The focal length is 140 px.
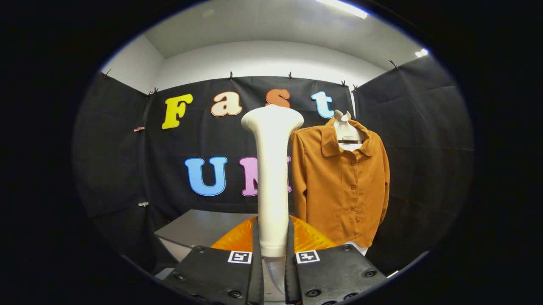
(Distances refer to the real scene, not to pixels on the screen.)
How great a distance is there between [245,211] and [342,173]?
781 mm

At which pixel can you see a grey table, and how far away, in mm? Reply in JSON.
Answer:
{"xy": [199, 228], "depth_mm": 409}

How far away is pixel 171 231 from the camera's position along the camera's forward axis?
34.0 cm

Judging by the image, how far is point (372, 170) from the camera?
45.2 centimetres

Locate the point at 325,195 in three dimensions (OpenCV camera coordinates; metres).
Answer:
(0.180, 0.151, 0.444)

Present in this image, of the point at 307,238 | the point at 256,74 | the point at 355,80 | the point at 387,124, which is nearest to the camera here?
the point at 307,238

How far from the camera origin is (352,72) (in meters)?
1.17

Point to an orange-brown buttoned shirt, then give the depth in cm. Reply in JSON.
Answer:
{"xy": [339, 186], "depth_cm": 44.9}

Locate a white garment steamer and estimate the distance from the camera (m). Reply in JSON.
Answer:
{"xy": [272, 169], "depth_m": 0.132}

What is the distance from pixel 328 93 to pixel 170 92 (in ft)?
4.75

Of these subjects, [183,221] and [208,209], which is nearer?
[183,221]

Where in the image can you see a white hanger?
(345,127)

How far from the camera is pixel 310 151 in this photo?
18.07 inches

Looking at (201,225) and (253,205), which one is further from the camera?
(253,205)

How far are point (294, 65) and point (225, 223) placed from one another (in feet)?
4.98

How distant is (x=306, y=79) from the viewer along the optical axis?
42.09 inches

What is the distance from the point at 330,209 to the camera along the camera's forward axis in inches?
17.30

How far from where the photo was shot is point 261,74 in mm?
1007

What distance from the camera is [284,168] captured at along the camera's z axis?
0.14 metres

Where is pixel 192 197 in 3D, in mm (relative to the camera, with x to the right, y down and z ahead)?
(-610, 341, 880)

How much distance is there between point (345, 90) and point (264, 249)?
62.39 inches
